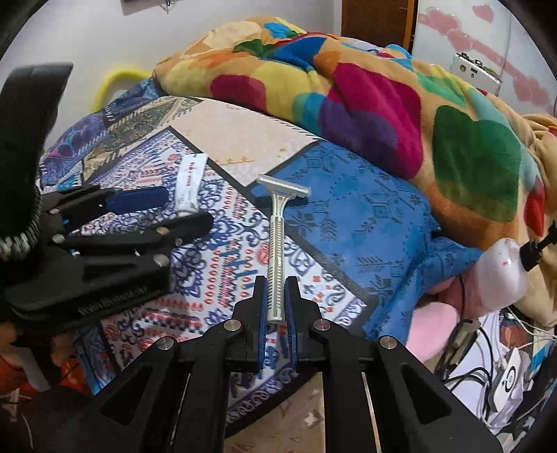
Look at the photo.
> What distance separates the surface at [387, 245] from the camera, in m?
0.142 m.
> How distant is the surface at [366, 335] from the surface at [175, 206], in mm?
180 mm.
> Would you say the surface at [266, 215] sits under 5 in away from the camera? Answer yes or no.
No.
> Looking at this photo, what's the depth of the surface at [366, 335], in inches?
4.5 in.
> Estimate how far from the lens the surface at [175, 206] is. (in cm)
17.6 cm.
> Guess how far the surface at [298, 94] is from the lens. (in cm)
26.5 cm.
